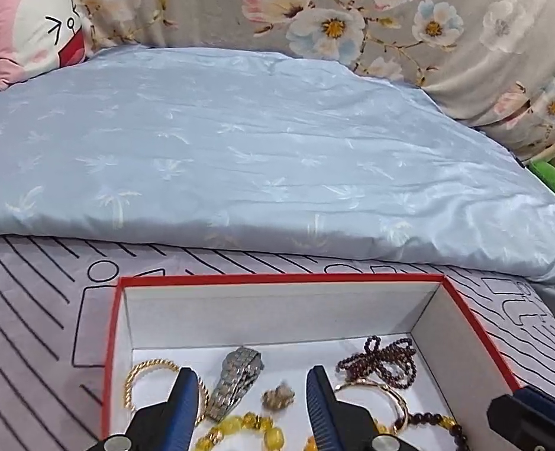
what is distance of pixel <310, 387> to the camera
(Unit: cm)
11.2

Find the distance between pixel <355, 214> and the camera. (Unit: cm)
35.8

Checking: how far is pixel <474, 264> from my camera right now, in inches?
14.9

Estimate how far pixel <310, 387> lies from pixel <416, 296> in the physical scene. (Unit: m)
0.173

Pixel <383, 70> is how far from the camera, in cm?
104.5

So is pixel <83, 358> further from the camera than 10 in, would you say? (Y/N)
N

